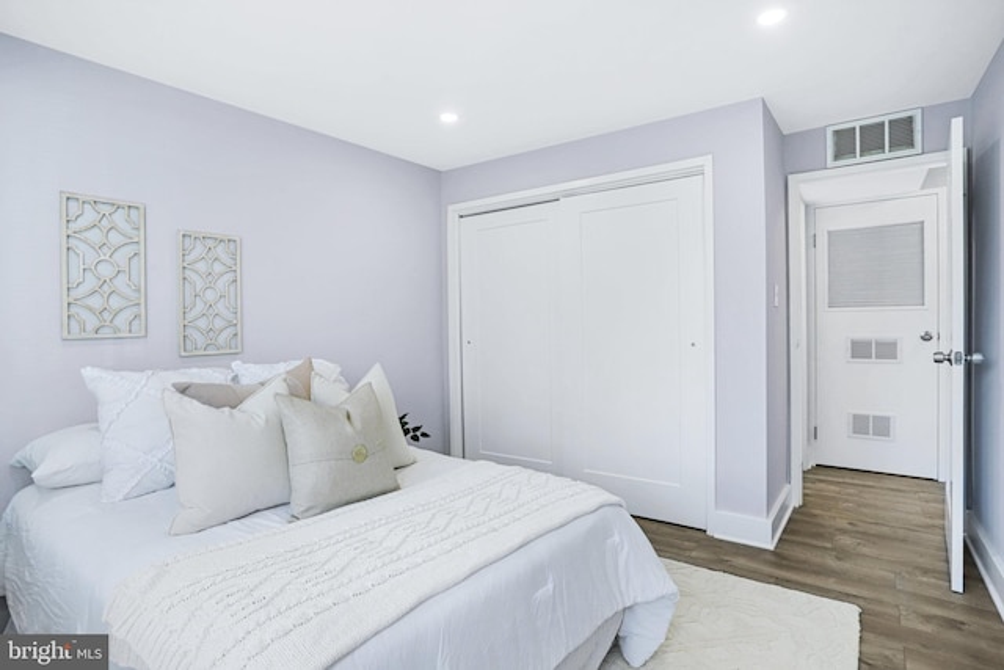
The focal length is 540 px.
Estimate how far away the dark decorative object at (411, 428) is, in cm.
386.3
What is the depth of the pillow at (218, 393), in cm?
214.3
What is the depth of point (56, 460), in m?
2.10
